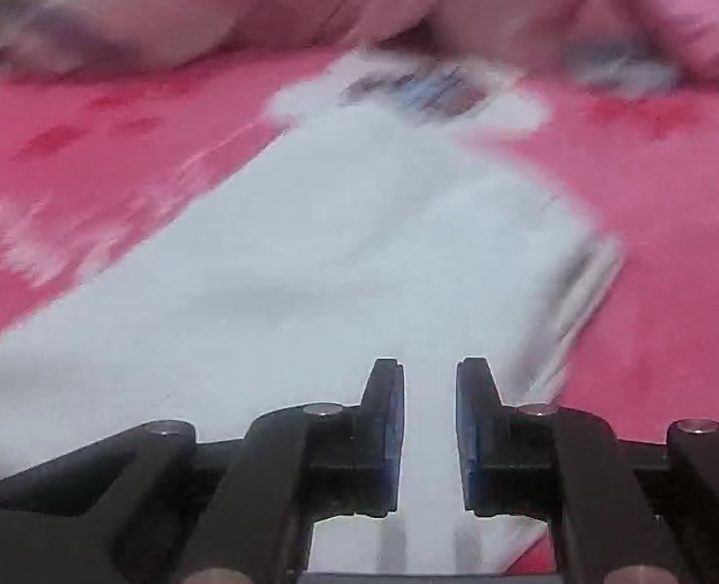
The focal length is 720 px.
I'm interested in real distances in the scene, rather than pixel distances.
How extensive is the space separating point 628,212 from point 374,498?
35.8cm

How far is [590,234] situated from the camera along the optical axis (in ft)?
1.059

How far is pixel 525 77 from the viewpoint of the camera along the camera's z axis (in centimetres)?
62.7

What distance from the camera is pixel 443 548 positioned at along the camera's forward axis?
196 millimetres

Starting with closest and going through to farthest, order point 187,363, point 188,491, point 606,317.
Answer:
point 188,491 → point 187,363 → point 606,317

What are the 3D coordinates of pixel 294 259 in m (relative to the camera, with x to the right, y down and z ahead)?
(-0.028, -0.014, 0.319)

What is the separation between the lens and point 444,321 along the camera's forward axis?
0.909ft

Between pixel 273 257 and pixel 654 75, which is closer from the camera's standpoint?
pixel 273 257

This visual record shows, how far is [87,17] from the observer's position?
2.068 ft

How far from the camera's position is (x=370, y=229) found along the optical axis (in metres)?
0.332

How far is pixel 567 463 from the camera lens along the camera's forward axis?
0.274ft

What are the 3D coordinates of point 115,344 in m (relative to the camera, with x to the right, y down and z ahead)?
(-0.096, 0.022, 0.276)

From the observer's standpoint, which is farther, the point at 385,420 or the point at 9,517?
the point at 385,420

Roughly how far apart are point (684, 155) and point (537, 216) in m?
0.229

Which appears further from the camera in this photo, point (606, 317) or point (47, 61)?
point (47, 61)

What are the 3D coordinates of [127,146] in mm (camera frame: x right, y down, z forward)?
(-177, -107, 528)

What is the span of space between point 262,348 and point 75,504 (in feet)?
0.633

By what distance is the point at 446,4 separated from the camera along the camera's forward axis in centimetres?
64.9

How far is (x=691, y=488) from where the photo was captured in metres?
0.077

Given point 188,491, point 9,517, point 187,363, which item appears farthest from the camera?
point 187,363

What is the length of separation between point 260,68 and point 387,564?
1.885ft

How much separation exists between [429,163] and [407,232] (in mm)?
55

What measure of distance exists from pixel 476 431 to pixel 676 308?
0.257 metres
